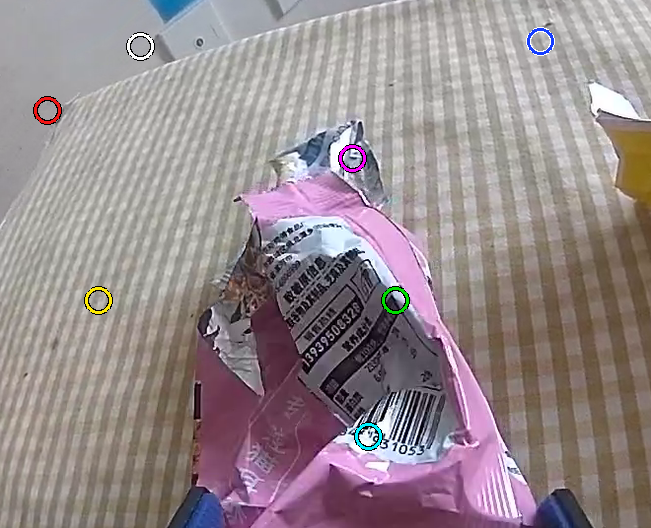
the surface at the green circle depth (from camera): 13.2 cm
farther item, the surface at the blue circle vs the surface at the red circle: The surface at the red circle
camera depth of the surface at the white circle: 67.2 cm
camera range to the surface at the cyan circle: 11.7 cm
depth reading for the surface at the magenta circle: 23.9 cm
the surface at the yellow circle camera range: 29.6 cm
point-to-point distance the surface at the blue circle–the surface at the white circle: 52.2 cm
